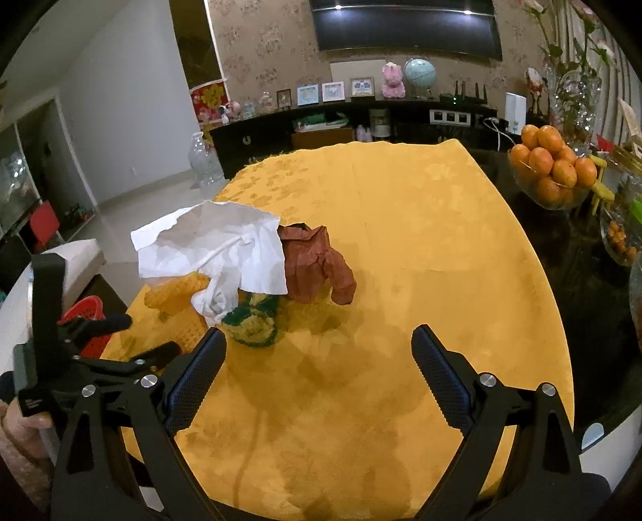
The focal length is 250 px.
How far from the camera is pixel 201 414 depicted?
0.160 m

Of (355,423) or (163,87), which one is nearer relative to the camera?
(355,423)

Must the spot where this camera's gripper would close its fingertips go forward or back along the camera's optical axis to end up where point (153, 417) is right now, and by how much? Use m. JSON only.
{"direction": "back", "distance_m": 0.081}

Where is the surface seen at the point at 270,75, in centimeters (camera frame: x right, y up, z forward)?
(-34.7, 134.5, 136.8)

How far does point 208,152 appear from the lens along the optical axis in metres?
1.673

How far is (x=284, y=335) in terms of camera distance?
212 millimetres

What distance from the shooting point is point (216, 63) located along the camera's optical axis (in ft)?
4.199

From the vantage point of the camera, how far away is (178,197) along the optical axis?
173.7 cm

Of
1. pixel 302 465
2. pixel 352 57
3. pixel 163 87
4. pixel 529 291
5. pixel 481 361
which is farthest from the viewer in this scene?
pixel 163 87

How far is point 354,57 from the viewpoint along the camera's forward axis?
1.200m

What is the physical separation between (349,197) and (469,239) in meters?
0.192

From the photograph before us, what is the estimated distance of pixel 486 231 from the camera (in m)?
0.263

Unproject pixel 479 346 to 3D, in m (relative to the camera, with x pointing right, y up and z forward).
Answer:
(0.132, -0.068, 0.165)

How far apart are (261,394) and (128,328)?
0.185 metres

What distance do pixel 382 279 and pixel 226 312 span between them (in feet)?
0.502

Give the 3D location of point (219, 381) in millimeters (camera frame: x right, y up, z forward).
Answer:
(-85, -101, 183)

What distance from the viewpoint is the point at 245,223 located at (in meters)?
0.211

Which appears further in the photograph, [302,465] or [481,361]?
[481,361]

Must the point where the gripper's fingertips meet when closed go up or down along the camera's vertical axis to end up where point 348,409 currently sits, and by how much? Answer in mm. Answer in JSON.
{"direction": "down", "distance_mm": 67}

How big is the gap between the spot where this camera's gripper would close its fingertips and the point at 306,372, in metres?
0.073

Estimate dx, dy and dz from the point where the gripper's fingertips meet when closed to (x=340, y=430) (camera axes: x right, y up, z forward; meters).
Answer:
(0.014, -0.078, 0.014)

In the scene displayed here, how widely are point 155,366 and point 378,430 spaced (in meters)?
0.175

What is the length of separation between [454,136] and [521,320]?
4.088ft

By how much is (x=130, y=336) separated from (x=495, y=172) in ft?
2.284

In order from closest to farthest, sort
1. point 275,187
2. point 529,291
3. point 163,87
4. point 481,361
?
point 481,361
point 529,291
point 275,187
point 163,87

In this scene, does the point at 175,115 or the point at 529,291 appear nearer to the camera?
the point at 529,291

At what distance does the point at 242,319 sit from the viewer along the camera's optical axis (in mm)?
193
